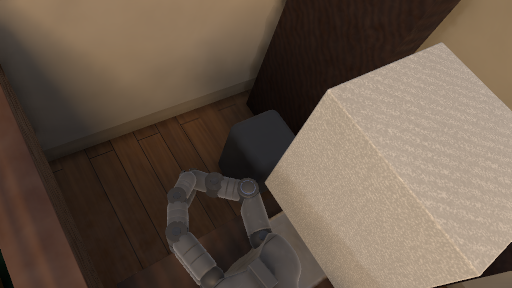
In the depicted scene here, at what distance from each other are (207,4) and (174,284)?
86.5 centimetres

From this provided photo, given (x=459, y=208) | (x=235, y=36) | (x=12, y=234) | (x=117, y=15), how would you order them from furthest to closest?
(x=235, y=36)
(x=117, y=15)
(x=12, y=234)
(x=459, y=208)

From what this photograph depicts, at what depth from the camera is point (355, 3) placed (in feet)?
3.308

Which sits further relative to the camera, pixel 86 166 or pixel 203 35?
pixel 86 166

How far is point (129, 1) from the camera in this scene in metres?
0.961

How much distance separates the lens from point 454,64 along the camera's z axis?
0.412 metres

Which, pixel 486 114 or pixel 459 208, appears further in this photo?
pixel 486 114

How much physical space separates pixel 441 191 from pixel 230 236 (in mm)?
478

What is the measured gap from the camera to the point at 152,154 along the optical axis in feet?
4.839

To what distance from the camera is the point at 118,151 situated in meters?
1.442

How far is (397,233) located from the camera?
1.088ft

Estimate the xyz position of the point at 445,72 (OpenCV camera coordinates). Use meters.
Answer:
(0.216, -0.082, 0.400)

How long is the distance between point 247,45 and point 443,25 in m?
0.722

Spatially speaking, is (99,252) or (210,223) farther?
(210,223)

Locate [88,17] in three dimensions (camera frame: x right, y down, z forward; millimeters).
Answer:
(-444, -336, 930)

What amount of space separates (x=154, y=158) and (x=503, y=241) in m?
1.331

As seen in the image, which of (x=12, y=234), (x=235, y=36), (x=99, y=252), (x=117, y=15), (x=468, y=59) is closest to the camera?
(x=12, y=234)

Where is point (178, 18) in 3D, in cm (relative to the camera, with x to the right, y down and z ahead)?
(-24.6, -39.9, 111.5)

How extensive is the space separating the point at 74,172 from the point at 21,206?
97.2 centimetres

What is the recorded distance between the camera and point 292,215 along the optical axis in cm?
48.5

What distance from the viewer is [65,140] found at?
1298 millimetres

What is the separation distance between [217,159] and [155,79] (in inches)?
17.37

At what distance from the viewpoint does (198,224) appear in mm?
1376
